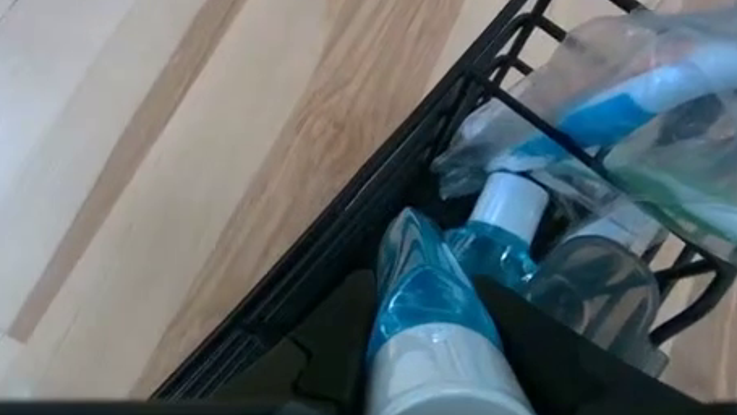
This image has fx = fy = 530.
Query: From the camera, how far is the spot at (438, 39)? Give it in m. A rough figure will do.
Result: 0.23 meters
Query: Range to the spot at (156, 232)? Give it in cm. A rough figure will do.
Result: 21 centimeters
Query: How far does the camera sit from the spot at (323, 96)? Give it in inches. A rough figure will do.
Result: 9 inches
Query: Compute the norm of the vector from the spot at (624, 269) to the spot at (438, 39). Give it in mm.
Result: 148 millimeters
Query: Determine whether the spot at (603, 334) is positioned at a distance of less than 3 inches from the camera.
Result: no
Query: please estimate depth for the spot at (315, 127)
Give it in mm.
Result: 220 millimeters
